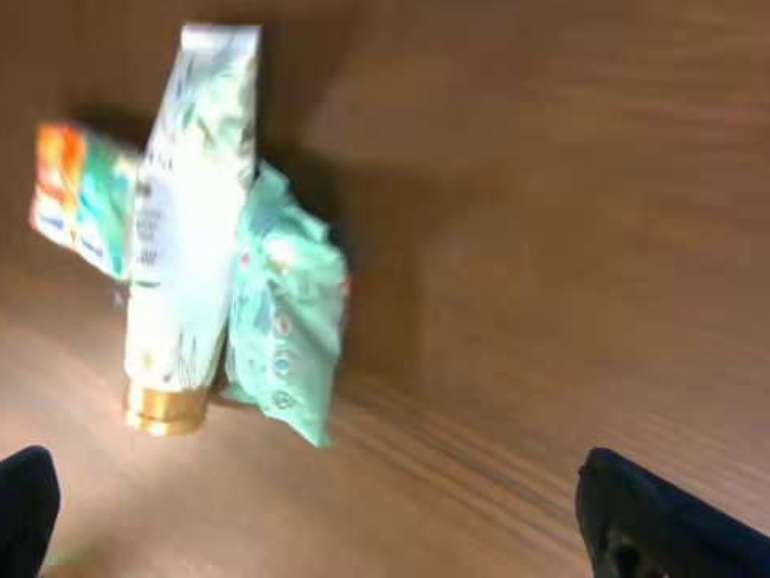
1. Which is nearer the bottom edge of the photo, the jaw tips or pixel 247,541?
Pixel 247,541
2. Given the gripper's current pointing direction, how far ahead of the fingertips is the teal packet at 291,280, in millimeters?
Roughly 135 mm
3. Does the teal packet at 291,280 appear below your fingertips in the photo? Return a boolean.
False
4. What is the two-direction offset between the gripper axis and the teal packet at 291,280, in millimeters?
Left: 9 mm and down: 20 mm
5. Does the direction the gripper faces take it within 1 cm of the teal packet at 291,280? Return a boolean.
False
